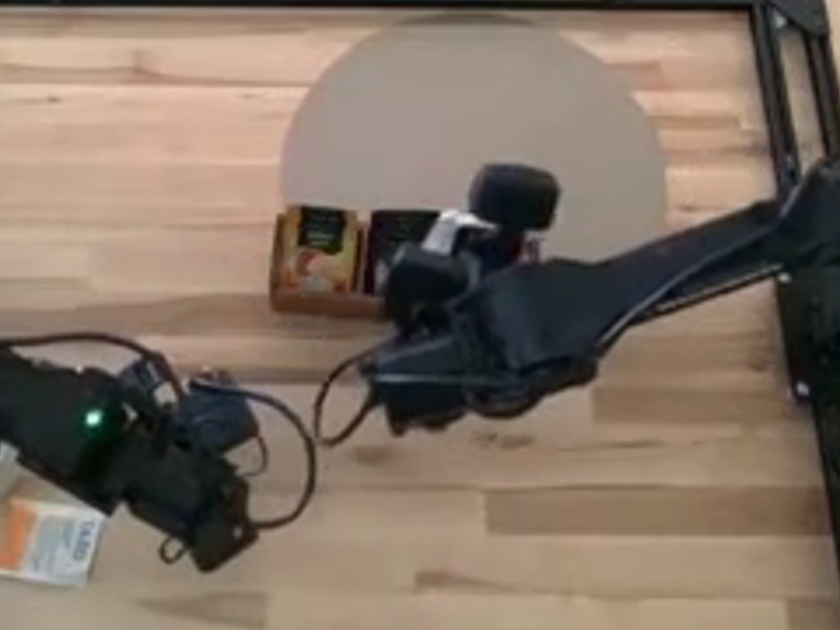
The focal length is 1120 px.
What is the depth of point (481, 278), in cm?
81.5
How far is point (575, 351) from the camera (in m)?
0.679
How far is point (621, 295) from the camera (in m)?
0.683
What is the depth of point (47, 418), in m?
0.732
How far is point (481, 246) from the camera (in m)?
0.850
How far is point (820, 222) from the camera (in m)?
0.646
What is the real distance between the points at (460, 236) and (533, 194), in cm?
7.4
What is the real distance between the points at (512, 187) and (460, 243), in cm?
7.5
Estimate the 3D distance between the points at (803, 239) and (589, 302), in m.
0.128
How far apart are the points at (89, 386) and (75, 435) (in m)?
0.033
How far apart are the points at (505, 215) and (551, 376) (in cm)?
16.7
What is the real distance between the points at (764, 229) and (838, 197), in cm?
4.5
